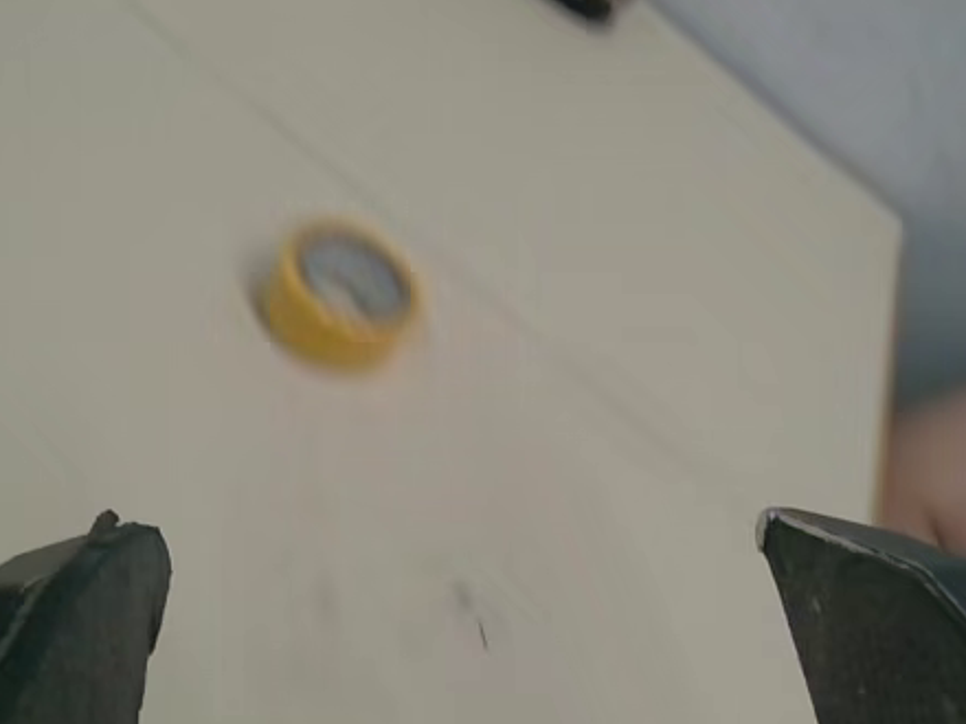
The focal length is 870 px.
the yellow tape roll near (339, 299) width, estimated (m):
0.042
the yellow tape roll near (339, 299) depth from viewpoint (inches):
10.0
